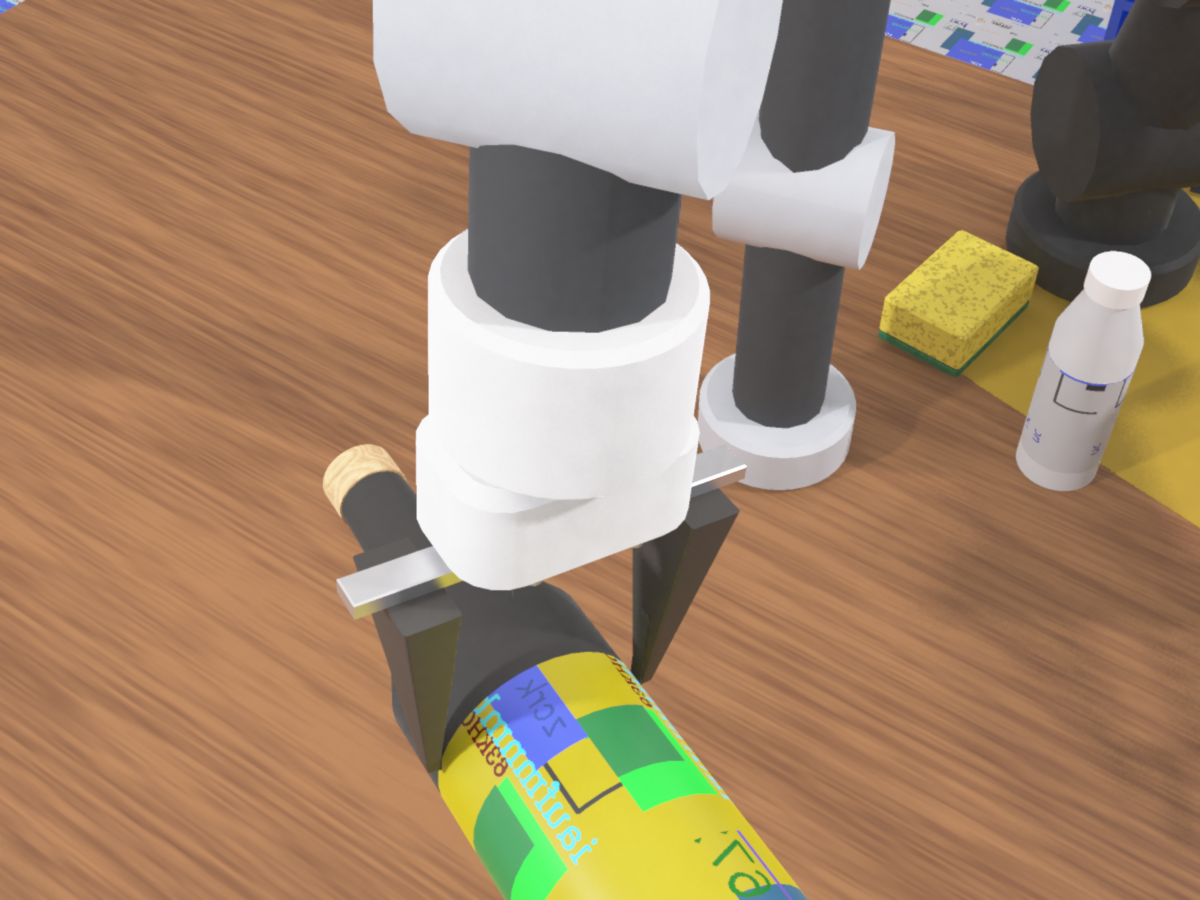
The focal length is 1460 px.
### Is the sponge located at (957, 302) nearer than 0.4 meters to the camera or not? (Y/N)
N

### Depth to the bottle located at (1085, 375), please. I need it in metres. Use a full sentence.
Relative to the camera, the bottle located at (1085, 375) sits at a depth of 0.770 meters.

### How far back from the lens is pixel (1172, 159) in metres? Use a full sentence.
From where the picture was taken, pixel (1172, 159) is about 0.866 meters away.

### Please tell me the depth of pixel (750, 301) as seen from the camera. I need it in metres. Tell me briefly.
The camera is separated from pixel (750, 301) by 0.770 meters.

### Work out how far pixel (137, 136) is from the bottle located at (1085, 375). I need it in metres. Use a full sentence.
The vector from pixel (137, 136) to the bottle located at (1085, 375) has a length of 0.695 meters.

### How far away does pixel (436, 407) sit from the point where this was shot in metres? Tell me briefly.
The photo places pixel (436, 407) at a depth of 0.387 meters.

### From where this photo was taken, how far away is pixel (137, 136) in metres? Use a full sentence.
In this image, the depth of pixel (137, 136) is roughly 1.072 meters.

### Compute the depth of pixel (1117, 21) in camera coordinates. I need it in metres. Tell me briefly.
Pixel (1117, 21) is at a depth of 2.243 meters.

